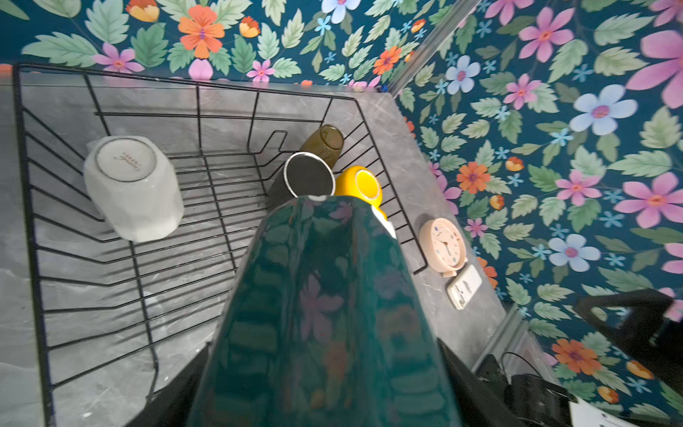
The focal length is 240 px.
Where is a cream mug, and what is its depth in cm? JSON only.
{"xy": [129, 174], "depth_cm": 22.6}
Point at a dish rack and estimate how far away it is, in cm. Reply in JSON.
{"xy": [146, 292], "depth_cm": 30.6}
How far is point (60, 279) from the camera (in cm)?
27.3
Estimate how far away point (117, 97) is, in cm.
37.3
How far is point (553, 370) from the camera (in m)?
0.67
